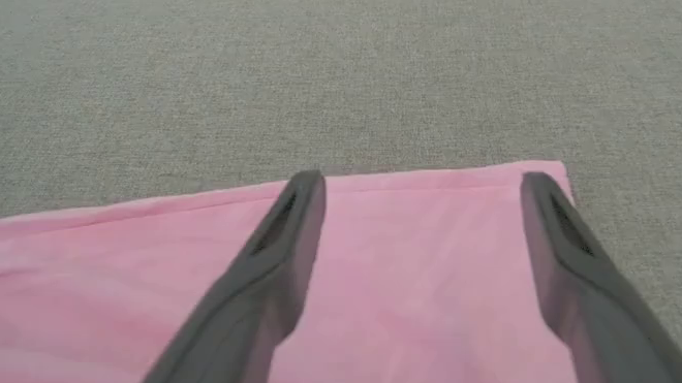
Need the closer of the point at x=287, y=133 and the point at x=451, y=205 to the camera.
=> the point at x=451, y=205
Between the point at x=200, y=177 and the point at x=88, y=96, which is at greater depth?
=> the point at x=88, y=96
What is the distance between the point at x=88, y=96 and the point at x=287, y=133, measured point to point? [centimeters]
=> approx. 11.4 cm
